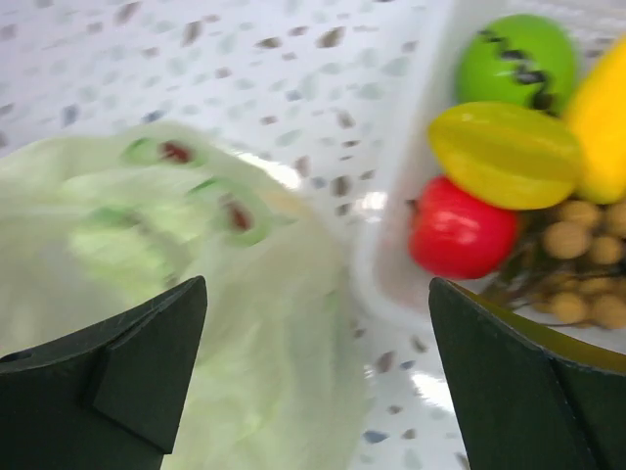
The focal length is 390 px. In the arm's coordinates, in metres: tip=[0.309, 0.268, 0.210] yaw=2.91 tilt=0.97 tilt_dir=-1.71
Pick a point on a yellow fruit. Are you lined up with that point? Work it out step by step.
Yellow fruit: pixel (594, 115)
Where the gripper would land if it went straight down: (349, 281)
Error right in the picture ≈ 0.162 m
Error up in the picture ≈ 0.106 m
Picture right, in the arm's axes = (cos(yaw), sin(yaw)) = (cos(2.91), sin(2.91)) = (-0.973, 0.230)
Picture up, in the arm's axes = (-sin(yaw), cos(yaw)) = (-0.230, -0.973)
Move = error right × picture right + error up × picture up = 0.162 × (-0.973, 0.230) + 0.106 × (-0.230, -0.973) = (-0.182, -0.066) m
New position = tip + move = (0.309, 0.268) + (-0.182, -0.066) = (0.127, 0.202) m
Distance to move = √((-0.182)² + (-0.066)²) = 0.194 m
Lined up (within 0.02 m)? 0.194 ≥ 0.02, so no
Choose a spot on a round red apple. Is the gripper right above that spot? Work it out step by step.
Round red apple: pixel (462, 237)
Where the gripper would land if it went straight down: (349, 281)
Error right in the picture ≈ 0.079 m
Error up in the picture ≈ 0.029 m
Picture right, in the arm's axes = (cos(yaw), sin(yaw)) = (cos(2.91), sin(2.91)) = (-0.973, 0.230)
Picture up, in the arm's axes = (-sin(yaw), cos(yaw)) = (-0.230, -0.973)
Move = error right × picture right + error up × picture up = 0.079 × (-0.973, 0.230) + 0.029 × (-0.230, -0.973) = (-0.084, -0.010) m
New position = tip + move = (0.309, 0.268) + (-0.084, -0.010) = (0.225, 0.258) m
Distance to move = √((-0.084)² + (-0.010)²) = 0.085 m
Lined up (within 0.02 m)? 0.085 ≥ 0.02, so no
